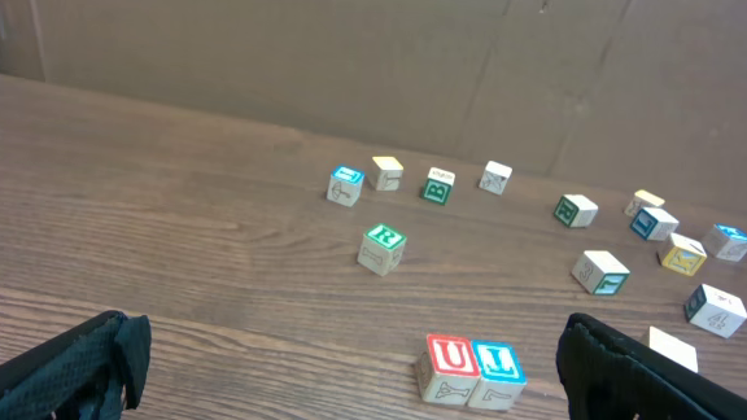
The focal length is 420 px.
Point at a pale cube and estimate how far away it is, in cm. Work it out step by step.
Position in the image: (715, 309)
Opposite edges: (707, 330), (723, 292)
Size in the image = √((723 - 707)² + (330 - 292)²) = 41 px
True size ≈ 3.8 cm
Depth = focal length × true size / size in the image = 420 × 3.8 / 41 = 38.9 cm
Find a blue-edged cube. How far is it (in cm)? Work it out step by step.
Position in the image: (654, 224)
Opposite edges: (643, 237), (665, 210)
Size in the image = √((665 - 643)² + (237 - 210)²) = 35 px
True size ≈ 4.3 cm
Depth = focal length × true size / size in the image = 420 × 4.3 / 35 = 51.6 cm
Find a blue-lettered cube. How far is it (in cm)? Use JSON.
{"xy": [501, 385], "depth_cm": 26.2}
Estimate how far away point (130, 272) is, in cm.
32.4
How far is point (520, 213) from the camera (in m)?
0.52
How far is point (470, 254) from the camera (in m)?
0.42
